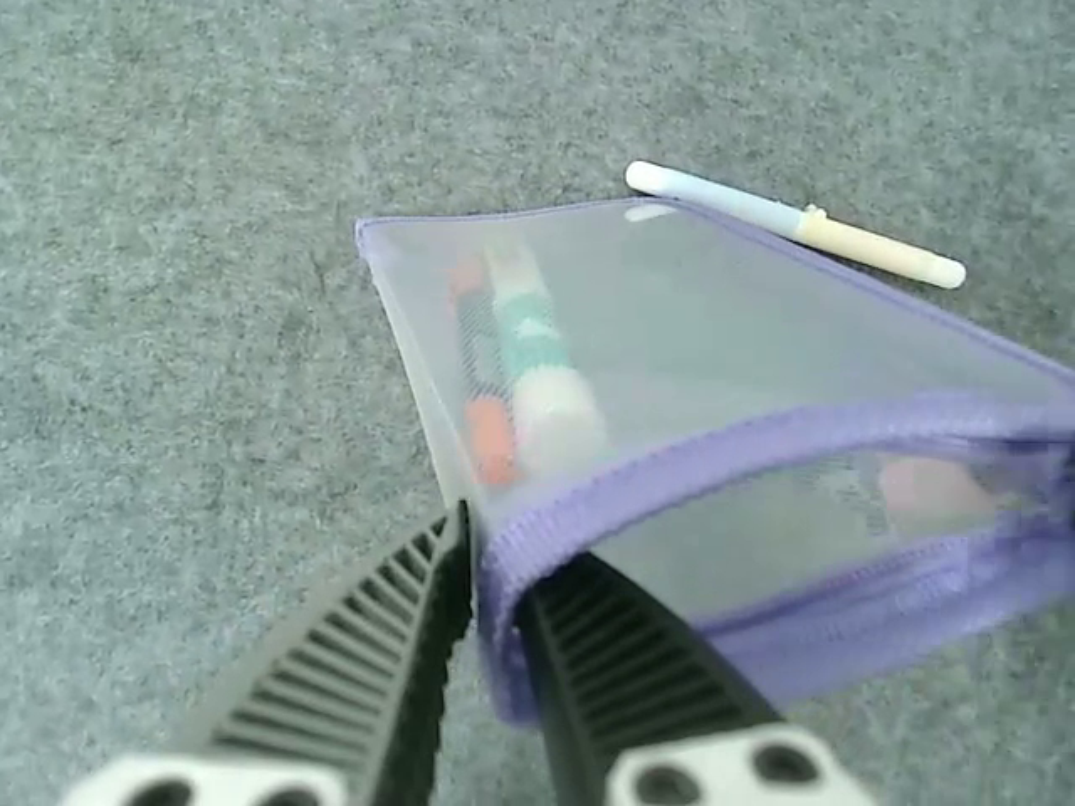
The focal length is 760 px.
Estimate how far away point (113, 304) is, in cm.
27.9
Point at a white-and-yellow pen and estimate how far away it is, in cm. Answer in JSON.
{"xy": [798, 224], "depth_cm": 30.2}
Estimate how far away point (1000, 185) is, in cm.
32.5
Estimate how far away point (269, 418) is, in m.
0.279
